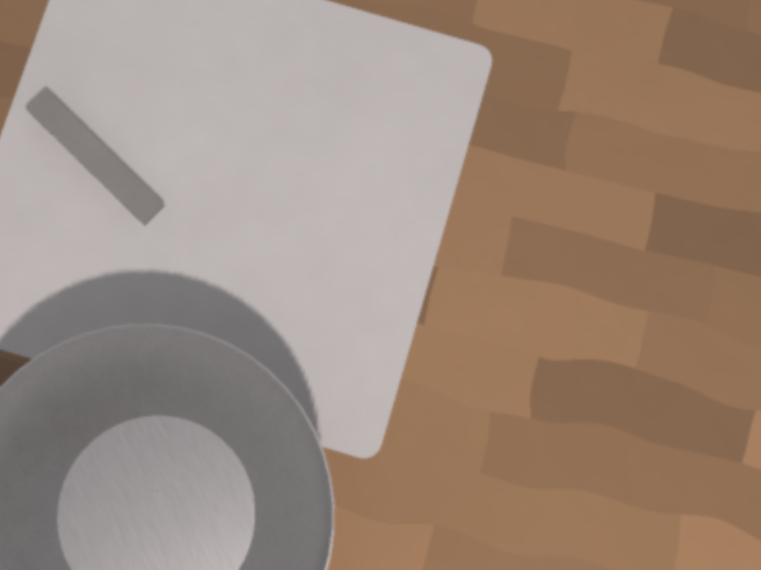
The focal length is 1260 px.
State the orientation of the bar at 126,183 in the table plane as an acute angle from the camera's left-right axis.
44 degrees

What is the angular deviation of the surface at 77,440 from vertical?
46 degrees

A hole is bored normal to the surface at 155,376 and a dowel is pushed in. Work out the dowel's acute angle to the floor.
39 degrees

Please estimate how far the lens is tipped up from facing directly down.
10 degrees

